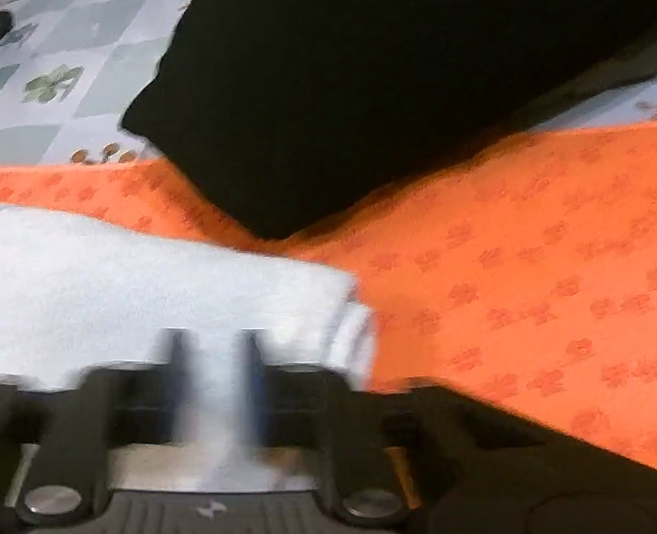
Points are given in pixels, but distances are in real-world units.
Prompt: how far away is the point at (557,1) from the point at (131,74)
Response: About 0.293m, straight-line.

Prompt: farther from camera: the point at (61,476) or the point at (401,290)?
Response: The point at (401,290) lies farther out.

Prompt: What's nearer the camera in this picture, the point at (131,74) or the point at (557,1)?
Response: the point at (557,1)

Prompt: The point at (553,77) is how far from the camera?
Response: Around 0.249m.

Prompt: I'd like the distance from the camera to the point at (545,161).
Response: 0.257m from the camera.

Prompt: What distance separates the point at (491,330) from the camera?
Response: Somewhere near 0.206m.

Prompt: What is the Euclidean distance between the point at (553,77) and the point at (545,161)?
Response: 0.042m

